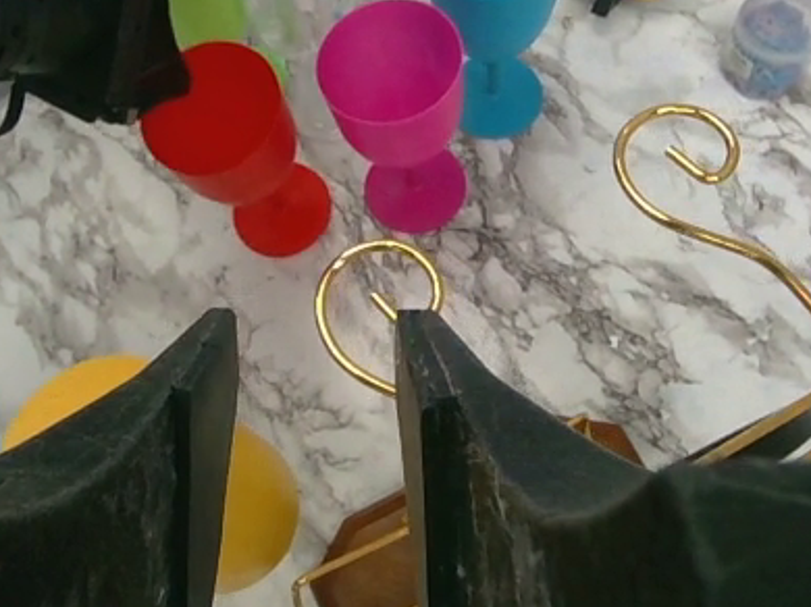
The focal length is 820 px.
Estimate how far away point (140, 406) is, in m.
0.097
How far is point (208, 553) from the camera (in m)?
0.115
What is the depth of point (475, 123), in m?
0.614
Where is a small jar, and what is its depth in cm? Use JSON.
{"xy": [778, 36], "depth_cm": 55.7}
